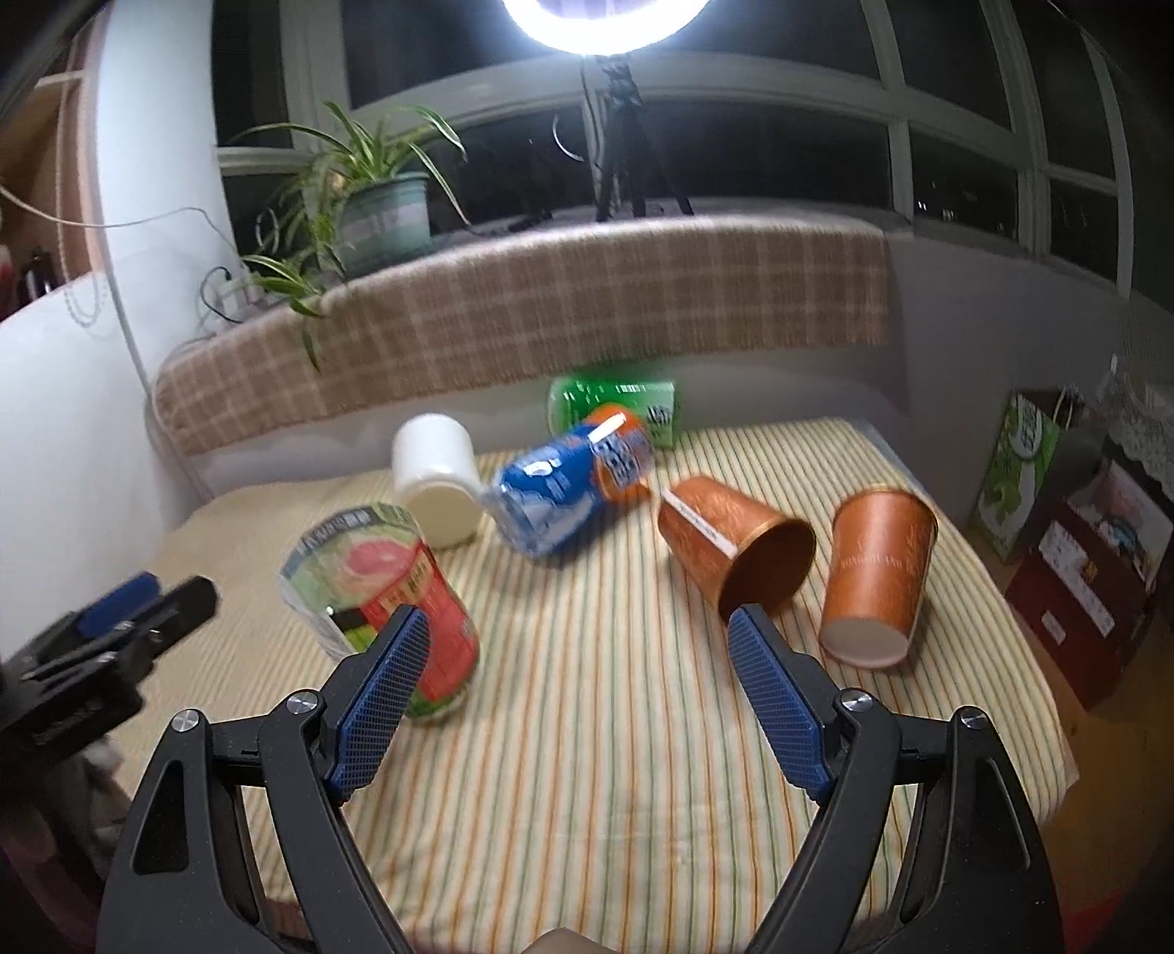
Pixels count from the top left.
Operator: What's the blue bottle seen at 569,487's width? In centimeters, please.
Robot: It measures about 6.1 cm.
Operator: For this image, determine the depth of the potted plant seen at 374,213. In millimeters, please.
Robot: 427 mm from the camera.
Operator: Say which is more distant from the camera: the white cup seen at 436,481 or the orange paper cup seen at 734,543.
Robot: The white cup sits farther back.
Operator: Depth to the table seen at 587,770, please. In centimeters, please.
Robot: Somewhere near 18.7 cm.
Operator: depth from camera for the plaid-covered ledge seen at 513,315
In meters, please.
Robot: That's 0.393 m.
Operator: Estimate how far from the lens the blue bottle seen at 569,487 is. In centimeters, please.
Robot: About 29.4 cm from the camera.
